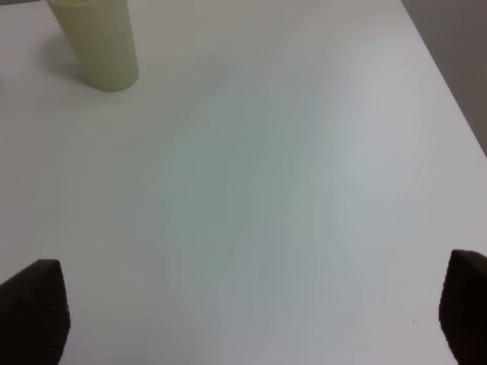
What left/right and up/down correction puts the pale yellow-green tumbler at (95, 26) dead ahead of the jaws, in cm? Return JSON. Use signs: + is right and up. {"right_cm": -12.7, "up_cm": 4.2}
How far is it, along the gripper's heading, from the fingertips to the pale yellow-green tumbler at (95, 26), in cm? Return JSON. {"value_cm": 34.9}
